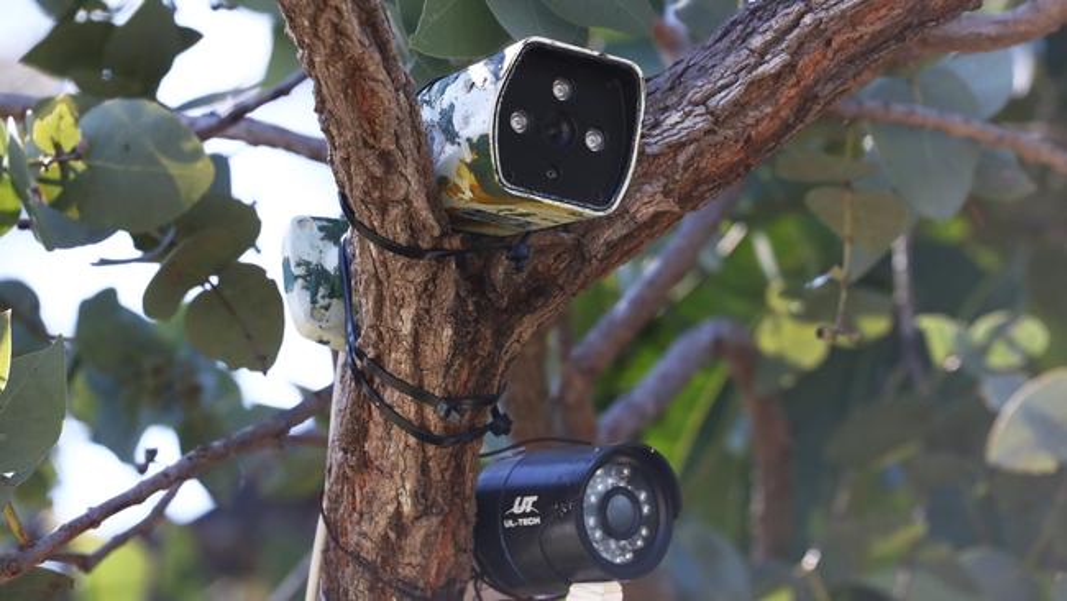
Depth-wise, which is further back, the spot at (99, 344) or the camera lens @ (618, 513)?
A. the camera lens @ (618, 513)
B. the spot at (99, 344)
B
How far away from the viewer does the eucalyptus leaf @ (138, 166) sit?
A. 2.06 m
B. 3.44 m
C. 1.24 m
D. 5.74 m
C
As seen in the photo, which lies farther from the camera: the spot at (514, 66) or the spot at (100, 51)?
A. the spot at (514, 66)
B. the spot at (100, 51)
B
What depth would a depth sensor at the camera report for the black cable @ (407, 388)?
A. 1.09 m
B. 1.62 m
A
Depth to the spot at (402, 202), please.
A. 1.06 m
B. 0.66 m
A
